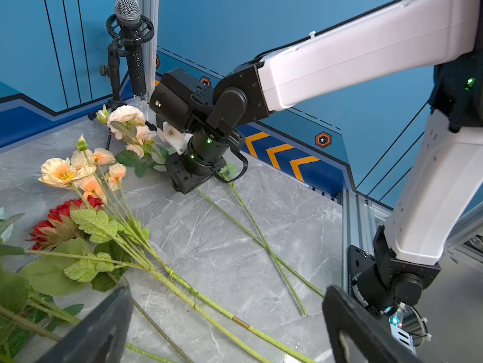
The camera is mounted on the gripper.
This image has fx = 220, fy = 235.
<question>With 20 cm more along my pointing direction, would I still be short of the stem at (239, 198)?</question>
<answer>yep</answer>
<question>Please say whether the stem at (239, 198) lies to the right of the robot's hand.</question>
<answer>yep</answer>
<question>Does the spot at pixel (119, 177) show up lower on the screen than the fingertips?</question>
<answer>nope</answer>
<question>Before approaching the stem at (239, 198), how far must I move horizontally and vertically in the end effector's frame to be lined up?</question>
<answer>2.3 cm to the right and 18.5 cm down</answer>
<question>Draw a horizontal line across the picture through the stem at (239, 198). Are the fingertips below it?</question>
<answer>yep</answer>
